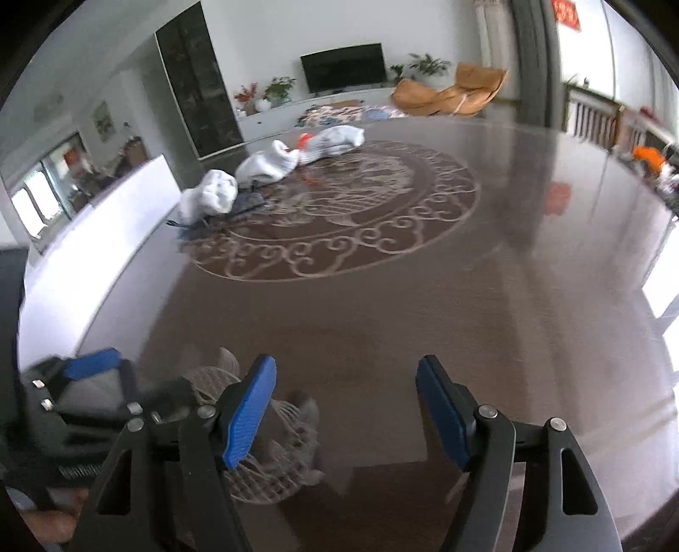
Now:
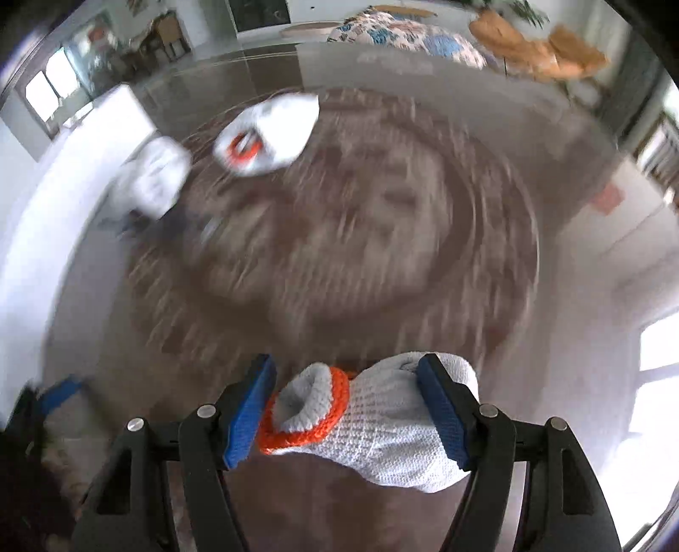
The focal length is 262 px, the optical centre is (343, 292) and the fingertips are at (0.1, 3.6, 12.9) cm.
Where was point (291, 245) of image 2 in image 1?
[326, 201]
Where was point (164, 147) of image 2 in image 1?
[222, 172]
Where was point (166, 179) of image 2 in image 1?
[226, 190]
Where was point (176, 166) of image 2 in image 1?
[232, 183]
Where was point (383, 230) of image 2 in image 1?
[378, 183]
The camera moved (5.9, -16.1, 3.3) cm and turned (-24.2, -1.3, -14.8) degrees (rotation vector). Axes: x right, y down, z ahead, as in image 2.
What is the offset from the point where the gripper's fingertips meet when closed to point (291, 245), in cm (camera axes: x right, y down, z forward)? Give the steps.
In image 1: (326, 201)
Lens distortion: small
With the camera's turn undone = (326, 201) rotated by (24.2, 1.3, 14.8) degrees = (376, 45)
Parallax in y = 45 - 245 = -200 px
Pixels from centre = 45 - 292 = -247 px
Depth = (focal length · move down - pixels from centre · move ahead) / parallax = (262 · (-16.1) - (-247) · 3.3) / (-200) = (-4218.2 - (-815.1)) / (-200) = -3403.1 / (-200) = 17.0 cm
Right of the camera = (x - centre x) · depth / focal length = (291 - 343) · 17.0 / 262 = -3.4 cm
Down from the camera = (y - centre y) · depth / focal length = (245 - 292) · 17.0 / 262 = -3.0 cm
From the fingertips = (right, down, depth) - fingertips = (-3.4, -3.0, 17.0) - (0.1, 3.6, 12.9) = (-3.5, -6.6, 4.1) cm
Between the fingers? no
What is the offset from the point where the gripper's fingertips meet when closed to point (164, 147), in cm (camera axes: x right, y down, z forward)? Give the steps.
In image 1: (222, 172)
Lens distortion: large, but it has little effect on this depth
With the camera's turn undone = (222, 172) rotated by (24.2, 1.3, 14.8) degrees = (247, -48)
Parallax in y = -48 - 147 = -195 px
Pixels from centre = -48 - 292 = -340 px
Depth = (focal length · move down - pixels from centre · move ahead) / parallax = (262 · (-16.1) - (-340) · 3.3) / (-195) = (-4218.2 - (-1122)) / (-195) = -3096.2 / (-195) = 15.9 cm
Right of the camera ≈ -15.3 cm
Down from the camera ≈ -12.4 cm
From the fingertips = (right, down, depth) - fingertips = (-15.3, -12.4, 15.9) - (0.1, 3.6, 12.9) = (-15.4, -16.0, 3.0) cm
Between the fingers? no
